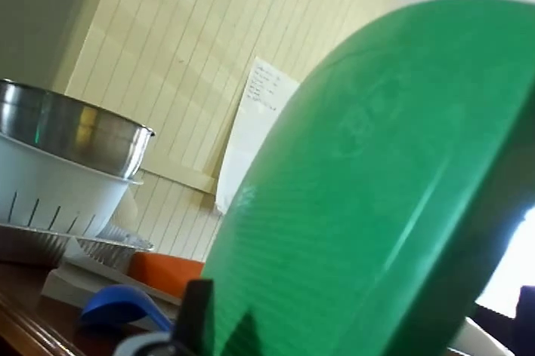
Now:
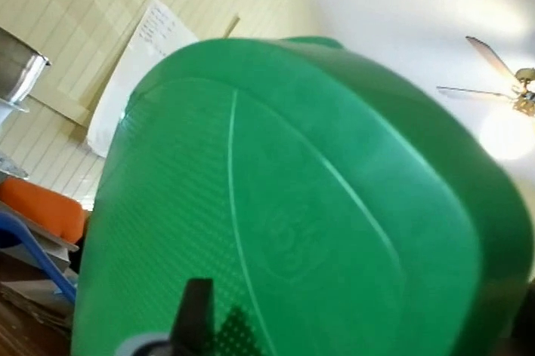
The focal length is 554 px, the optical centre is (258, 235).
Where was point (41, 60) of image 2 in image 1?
[145, 132]
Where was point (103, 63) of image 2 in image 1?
[219, 130]
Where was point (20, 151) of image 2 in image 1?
[158, 229]
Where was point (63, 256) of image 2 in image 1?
hidden
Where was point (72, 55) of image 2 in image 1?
[189, 129]
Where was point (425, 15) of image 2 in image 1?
out of view
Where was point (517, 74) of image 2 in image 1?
out of view
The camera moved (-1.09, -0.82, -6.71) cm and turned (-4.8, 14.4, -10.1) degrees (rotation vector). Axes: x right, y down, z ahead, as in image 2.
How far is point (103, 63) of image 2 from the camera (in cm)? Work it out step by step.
Match in image 1: (219, 130)
Lens distortion: small
Without the rotation = (219, 130) rotated by (4.8, -14.4, 10.1) degrees = (97, 56)
Shift in y = 56 - 63 = -7 px, too small to triangulate
Depth ~ 250.7 cm
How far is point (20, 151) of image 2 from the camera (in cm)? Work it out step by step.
Match in image 1: (158, 229)
Lens distortion: small
Without the rotation = (158, 229) rotated by (4.8, -14.4, 10.1) degrees = (11, 148)
Shift in x = 11 - 20 = -9 px, too small to triangulate
Depth ~ 240.5 cm
